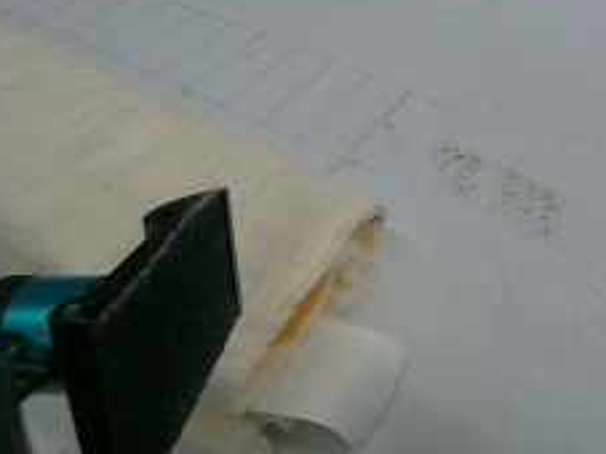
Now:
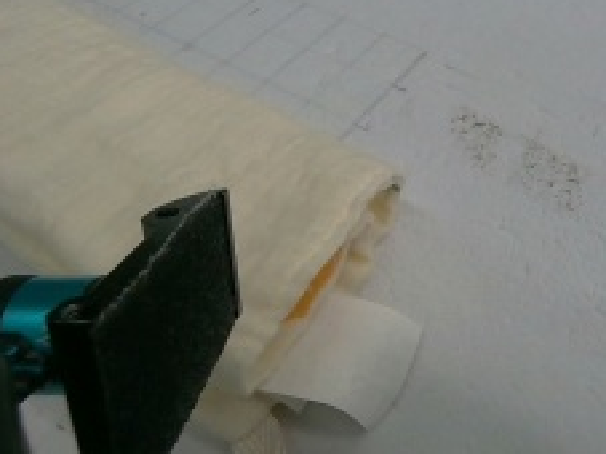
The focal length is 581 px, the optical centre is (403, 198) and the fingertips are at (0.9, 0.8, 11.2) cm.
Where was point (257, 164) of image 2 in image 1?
[249, 199]
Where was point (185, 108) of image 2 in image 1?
[182, 149]
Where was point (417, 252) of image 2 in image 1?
[401, 278]
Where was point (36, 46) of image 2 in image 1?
[44, 95]
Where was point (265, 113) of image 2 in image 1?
[258, 151]
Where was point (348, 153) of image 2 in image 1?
[334, 187]
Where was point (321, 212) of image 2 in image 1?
[307, 242]
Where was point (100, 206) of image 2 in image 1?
[103, 242]
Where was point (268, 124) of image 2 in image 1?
[260, 161]
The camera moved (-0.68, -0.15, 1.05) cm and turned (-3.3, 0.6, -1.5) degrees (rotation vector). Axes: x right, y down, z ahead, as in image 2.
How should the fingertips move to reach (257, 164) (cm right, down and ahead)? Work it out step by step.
Same point in image 1: (249, 199)
Lens distortion: small
With the camera's turn undone = (249, 199) rotated by (3.3, -0.6, 1.5) degrees = (243, 161)
Parallax in x = 243 - 257 = -14 px
Pixels from centre = 243 - 403 = -160 px
Depth = (focal length * move right - pixels from centre * move ahead) / parallax = (581 * (-0.68) - (-160) * 1.05) / (-14) = (-395.08 - (-168)) / (-14) = -227.08 / (-14) = 16.2 cm
Right of the camera = (x - centre x) * depth / focal length = (257 - 403) * 16.2 / 581 = -4.1 cm
Down from the camera = (y - centre y) * depth / focal length = (164 - 198) * 16.2 / 581 = -0.9 cm
From the fingertips = (right, down, depth) - fingertips = (-4.1, -0.9, 16.2) - (0.9, 0.8, 11.2) = (-5.0, -1.7, 5.0) cm
Would the fingertips close on that exact spot? no
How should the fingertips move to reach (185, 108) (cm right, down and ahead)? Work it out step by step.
Same point in image 1: (182, 149)
Lens distortion: small, but the point shifts too little to triangulate reliably
Estimated depth ~ 17.5 cm
Right of the camera = (x - centre x) * depth / focal length = (185 - 403) * 17.5 / 581 = -6.6 cm
Down from the camera = (y - centre y) * depth / focal length = (108 - 198) * 17.5 / 581 = -2.7 cm
From the fingertips = (right, down, depth) - fingertips = (-6.6, -2.7, 17.5) - (0.9, 0.8, 11.2) = (-7.5, -3.5, 6.3) cm
Would the fingertips close on that exact spot? no
